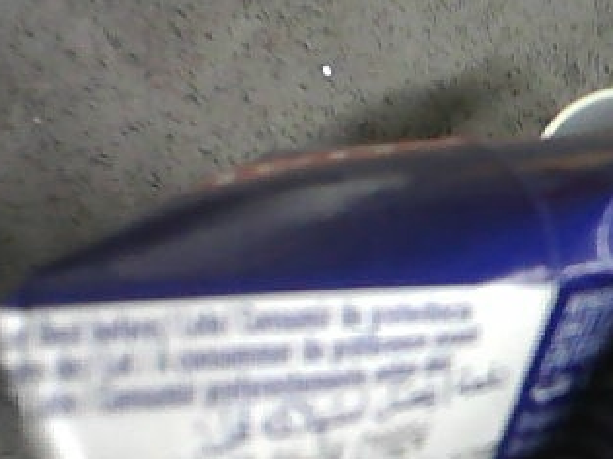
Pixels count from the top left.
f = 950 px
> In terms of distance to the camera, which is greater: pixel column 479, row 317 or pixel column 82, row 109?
Pixel column 82, row 109
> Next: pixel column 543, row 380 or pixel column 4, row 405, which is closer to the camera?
Pixel column 543, row 380
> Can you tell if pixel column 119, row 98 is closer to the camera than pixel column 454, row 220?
No
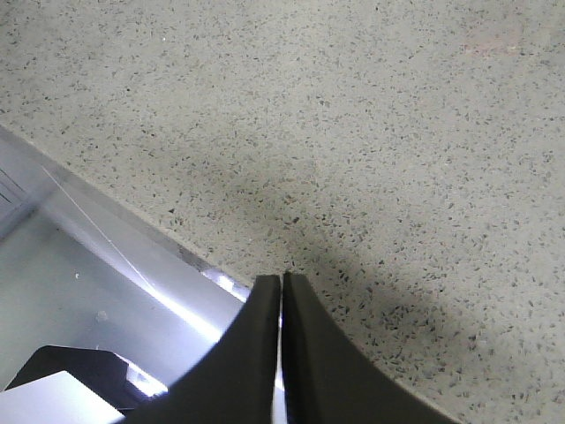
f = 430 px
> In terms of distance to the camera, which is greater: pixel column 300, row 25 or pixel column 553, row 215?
Pixel column 300, row 25
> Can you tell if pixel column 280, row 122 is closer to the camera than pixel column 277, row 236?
No
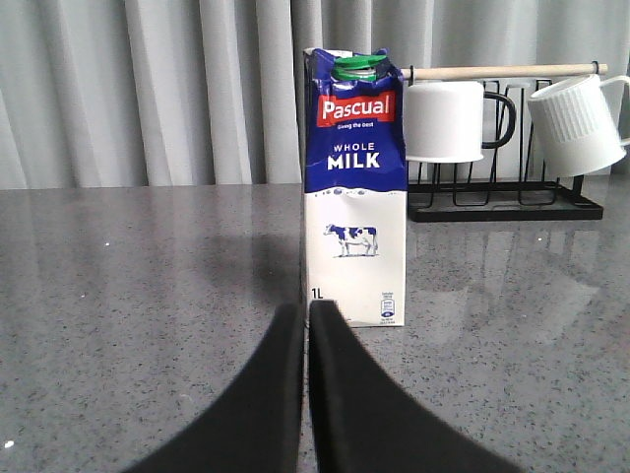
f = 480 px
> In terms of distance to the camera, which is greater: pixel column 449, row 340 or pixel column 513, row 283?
Pixel column 513, row 283
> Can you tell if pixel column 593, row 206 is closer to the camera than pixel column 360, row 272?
No
